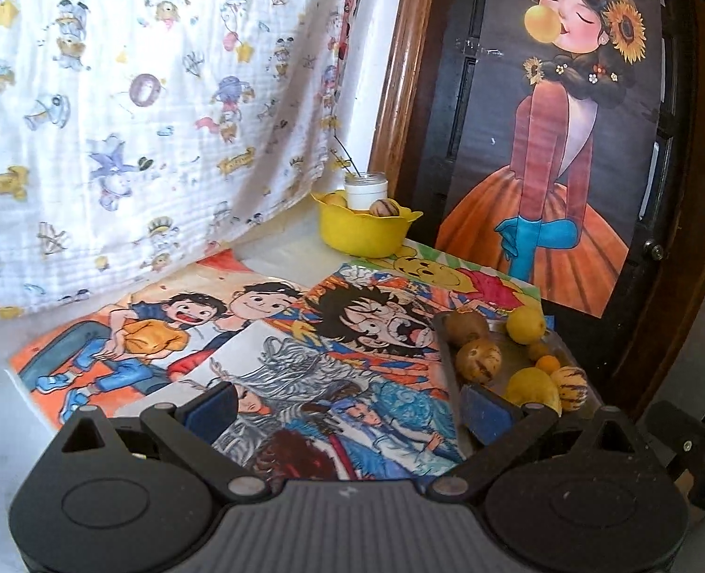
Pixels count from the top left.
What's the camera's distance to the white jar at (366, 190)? It's 61.2 cm away.
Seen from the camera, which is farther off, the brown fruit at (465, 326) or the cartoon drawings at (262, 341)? That's the brown fruit.
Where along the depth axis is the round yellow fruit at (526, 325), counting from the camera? It's roughly 42.3 cm from the lens.
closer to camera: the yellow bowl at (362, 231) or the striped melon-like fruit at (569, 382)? The striped melon-like fruit, by the look of it.
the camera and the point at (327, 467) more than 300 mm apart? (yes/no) no
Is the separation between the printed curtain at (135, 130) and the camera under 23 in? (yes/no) yes
